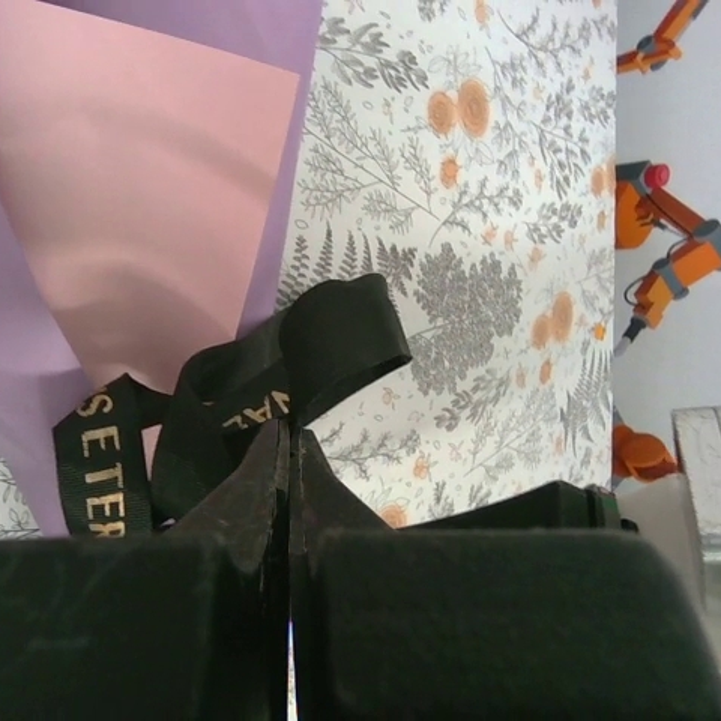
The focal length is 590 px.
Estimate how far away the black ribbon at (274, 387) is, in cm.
17.7
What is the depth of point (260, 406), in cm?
16.6
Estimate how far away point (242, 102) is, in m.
0.170
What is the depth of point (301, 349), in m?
0.165
